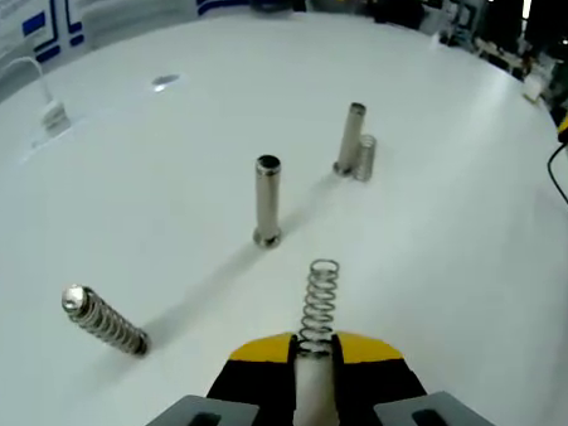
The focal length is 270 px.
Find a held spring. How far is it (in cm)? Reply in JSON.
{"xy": [319, 295], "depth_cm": 13.8}
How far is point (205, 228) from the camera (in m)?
0.158
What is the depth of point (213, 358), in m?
0.108
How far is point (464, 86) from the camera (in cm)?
49.0
